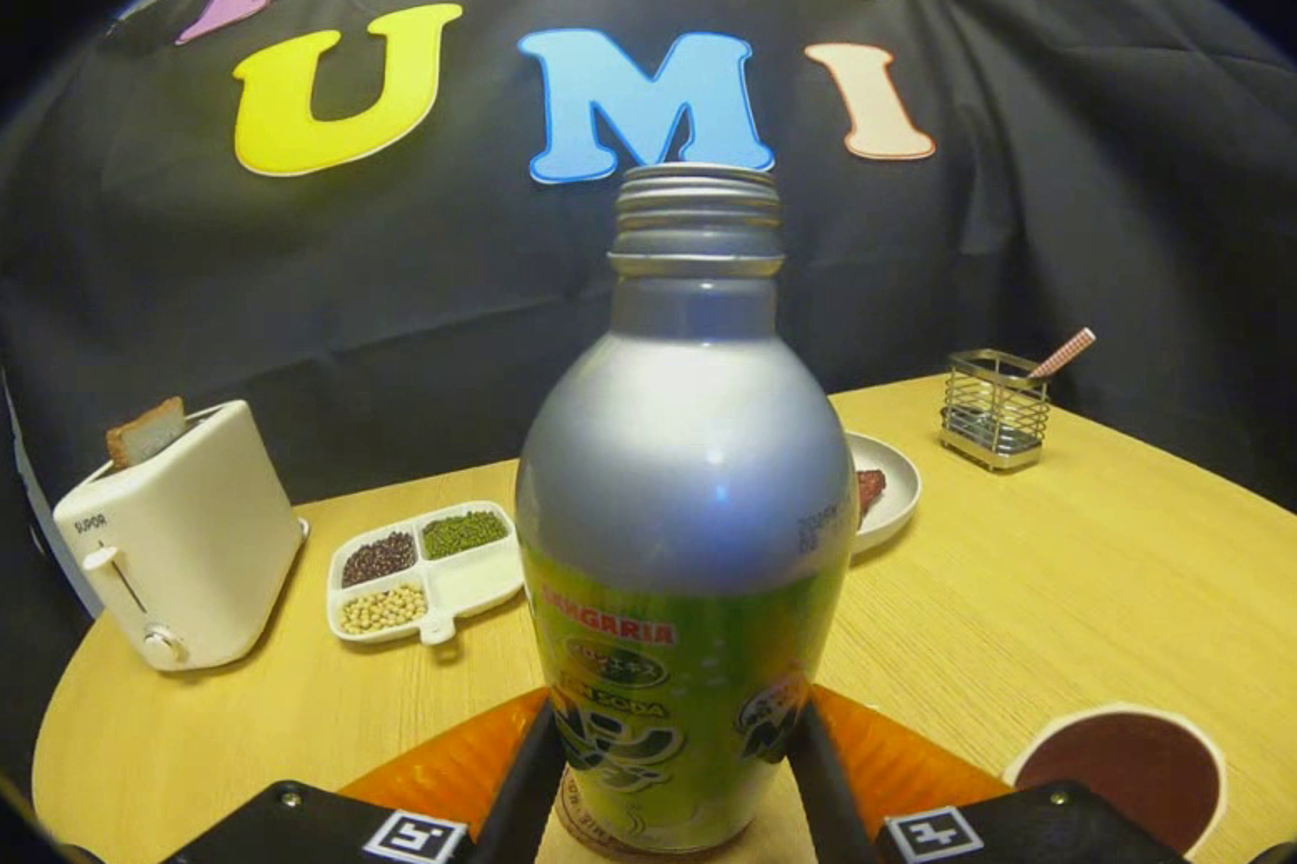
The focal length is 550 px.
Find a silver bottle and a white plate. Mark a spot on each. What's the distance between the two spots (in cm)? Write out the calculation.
Silver bottle: pixel (689, 472), depth ≈ 7.7 cm
White plate: pixel (874, 456), depth ≈ 44.0 cm
Offset across the image ≈ 16.3 cm
Depth offset = 44.0 - 7.7 = 36.3 cm
Distance = √(offset across the image² + depth offset²) = √(16.3² + 36.3²) = 39.8 cm
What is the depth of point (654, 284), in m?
0.080
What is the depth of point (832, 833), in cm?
8.2
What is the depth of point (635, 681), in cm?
9.1
